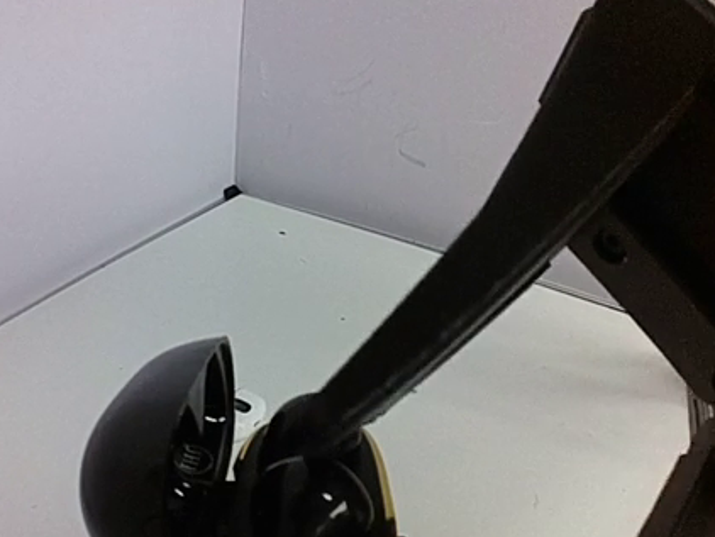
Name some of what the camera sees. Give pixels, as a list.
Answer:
- case lid [151, 465]

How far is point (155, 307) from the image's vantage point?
620mm

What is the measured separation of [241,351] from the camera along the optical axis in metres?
0.57

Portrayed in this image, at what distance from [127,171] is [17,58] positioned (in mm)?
241

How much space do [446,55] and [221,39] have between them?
0.34m

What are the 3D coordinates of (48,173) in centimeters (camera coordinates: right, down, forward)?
(-35.0, -10.9, 58.4)

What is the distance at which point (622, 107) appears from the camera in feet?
0.21

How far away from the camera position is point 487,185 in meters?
0.81

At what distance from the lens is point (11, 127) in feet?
1.69

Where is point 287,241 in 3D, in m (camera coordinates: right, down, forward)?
(-0.098, -0.038, 0.800)

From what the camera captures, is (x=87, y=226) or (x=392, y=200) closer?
(x=87, y=226)

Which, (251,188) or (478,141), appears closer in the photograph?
(478,141)

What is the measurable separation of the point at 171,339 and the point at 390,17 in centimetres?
51.9

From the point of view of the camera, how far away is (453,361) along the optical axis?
59.8 cm

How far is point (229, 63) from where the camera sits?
0.84 metres

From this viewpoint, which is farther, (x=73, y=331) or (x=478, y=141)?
(x=478, y=141)

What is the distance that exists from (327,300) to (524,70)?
0.40 meters

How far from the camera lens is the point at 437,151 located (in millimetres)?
815
